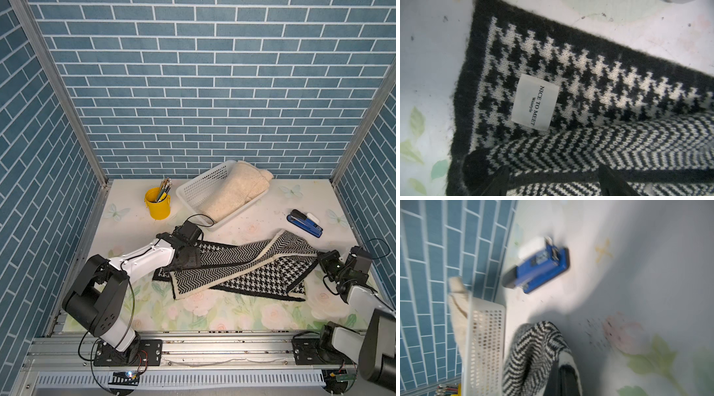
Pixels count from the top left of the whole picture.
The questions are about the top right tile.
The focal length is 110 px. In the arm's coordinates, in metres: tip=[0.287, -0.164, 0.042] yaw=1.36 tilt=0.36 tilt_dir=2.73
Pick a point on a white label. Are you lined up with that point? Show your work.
White label: at (535, 102)
Going straight down, the gripper lands at: (553, 155)
Error right in the picture ≈ -0.018 m
Error up in the picture ≈ 0.048 m
Picture right, in the arm's axes = (cos(yaw), sin(yaw)) = (cos(1.36), sin(1.36)) = (0.209, 0.978)
Picture up, in the arm's axes = (-sin(yaw), cos(yaw)) = (-0.978, 0.209)
Move = error right × picture right + error up × picture up = -0.018 × (0.209, 0.978) + 0.048 × (-0.978, 0.209) = (-0.051, -0.008) m
New position = tip + move = (0.287, -0.164) + (-0.051, -0.008) = (0.236, -0.172) m
Length of the move = √((-0.051)² + (-0.008)²) = 0.052 m
Lined up (within 0.02 m)? 0.052 ≥ 0.02, so no
